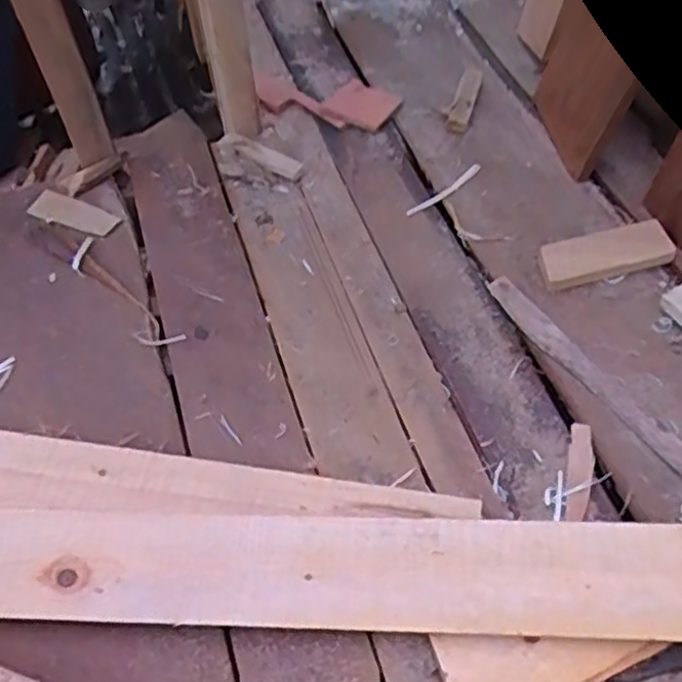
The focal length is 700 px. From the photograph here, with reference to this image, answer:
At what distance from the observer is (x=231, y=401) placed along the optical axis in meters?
0.69

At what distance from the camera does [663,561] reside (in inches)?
21.33

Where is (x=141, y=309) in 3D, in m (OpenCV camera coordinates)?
(-0.219, -0.035, 0.764)

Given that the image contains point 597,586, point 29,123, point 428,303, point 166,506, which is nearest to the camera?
point 597,586

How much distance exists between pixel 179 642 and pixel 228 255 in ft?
1.37

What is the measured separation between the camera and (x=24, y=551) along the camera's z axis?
1.910 feet

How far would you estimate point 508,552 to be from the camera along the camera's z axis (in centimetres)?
55.2

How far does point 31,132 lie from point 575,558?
171.4 cm

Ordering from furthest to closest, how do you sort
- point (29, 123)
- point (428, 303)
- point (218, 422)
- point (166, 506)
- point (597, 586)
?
point (29, 123), point (428, 303), point (218, 422), point (166, 506), point (597, 586)

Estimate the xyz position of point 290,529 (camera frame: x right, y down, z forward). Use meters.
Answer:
(-0.041, 0.153, 0.568)

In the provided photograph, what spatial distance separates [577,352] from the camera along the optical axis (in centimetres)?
70.2

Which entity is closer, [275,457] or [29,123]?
[275,457]

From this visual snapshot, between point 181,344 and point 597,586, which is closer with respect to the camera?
point 597,586

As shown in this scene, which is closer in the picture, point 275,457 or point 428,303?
point 275,457

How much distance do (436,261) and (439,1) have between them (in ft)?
1.76

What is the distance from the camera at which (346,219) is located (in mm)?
831

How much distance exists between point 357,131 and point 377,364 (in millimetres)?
355

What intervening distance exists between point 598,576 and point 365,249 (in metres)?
0.42

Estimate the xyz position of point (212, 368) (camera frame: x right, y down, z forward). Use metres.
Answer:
(-0.131, 0.028, 0.714)

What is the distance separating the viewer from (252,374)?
70.7cm

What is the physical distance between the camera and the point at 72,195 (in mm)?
878

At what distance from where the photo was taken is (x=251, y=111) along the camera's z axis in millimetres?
908

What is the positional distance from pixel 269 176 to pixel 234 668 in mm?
560
